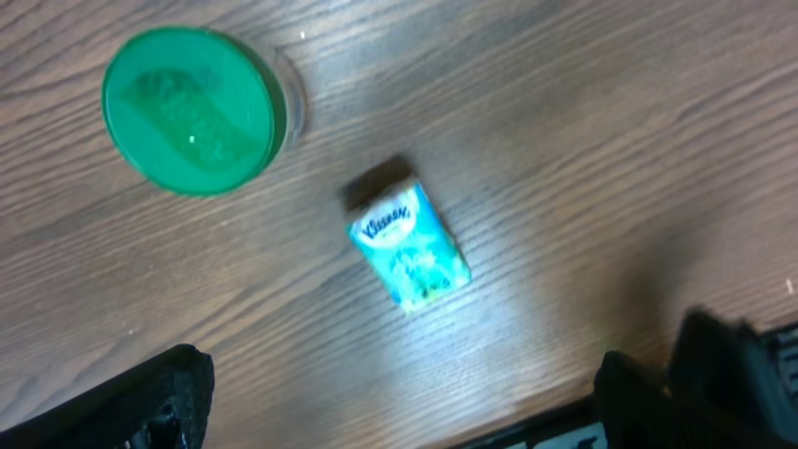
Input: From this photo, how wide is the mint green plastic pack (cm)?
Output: 4.8 centimeters
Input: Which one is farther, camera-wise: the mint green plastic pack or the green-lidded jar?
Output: Probably the mint green plastic pack.
